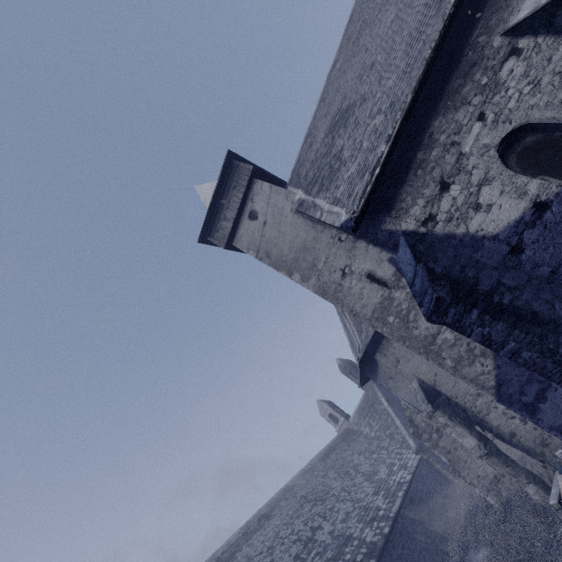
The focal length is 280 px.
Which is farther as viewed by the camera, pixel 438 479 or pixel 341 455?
pixel 341 455

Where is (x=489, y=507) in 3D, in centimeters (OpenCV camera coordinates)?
(902, 982, 1216)

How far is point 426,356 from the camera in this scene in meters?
7.77

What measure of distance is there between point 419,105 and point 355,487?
2095 centimetres

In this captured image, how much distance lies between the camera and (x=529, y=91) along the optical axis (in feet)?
15.8

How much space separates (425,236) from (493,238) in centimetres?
111

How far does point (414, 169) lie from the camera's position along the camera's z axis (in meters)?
5.87

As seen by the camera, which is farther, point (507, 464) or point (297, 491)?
point (297, 491)

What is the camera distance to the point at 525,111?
190 inches

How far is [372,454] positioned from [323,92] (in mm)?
24387

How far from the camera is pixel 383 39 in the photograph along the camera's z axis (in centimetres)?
785

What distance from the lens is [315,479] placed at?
68.7 ft

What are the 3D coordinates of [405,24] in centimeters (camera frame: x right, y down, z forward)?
(306, -633, 693)

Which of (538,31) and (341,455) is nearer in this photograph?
(538,31)

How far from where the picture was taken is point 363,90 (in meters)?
8.07

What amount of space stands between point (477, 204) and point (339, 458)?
2396 centimetres

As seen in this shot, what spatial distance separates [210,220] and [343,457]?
21.5 meters

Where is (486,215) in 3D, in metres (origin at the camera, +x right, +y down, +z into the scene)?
(3.75, -1.19, 5.11)

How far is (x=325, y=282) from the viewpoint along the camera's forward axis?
9773mm

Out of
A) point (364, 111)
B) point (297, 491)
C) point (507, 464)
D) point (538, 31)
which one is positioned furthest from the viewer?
point (297, 491)

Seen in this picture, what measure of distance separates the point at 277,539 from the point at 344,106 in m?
21.1

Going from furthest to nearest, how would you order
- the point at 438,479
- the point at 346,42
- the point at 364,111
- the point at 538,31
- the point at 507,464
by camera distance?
the point at 438,479
the point at 346,42
the point at 507,464
the point at 364,111
the point at 538,31

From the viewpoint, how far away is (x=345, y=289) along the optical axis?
930 centimetres
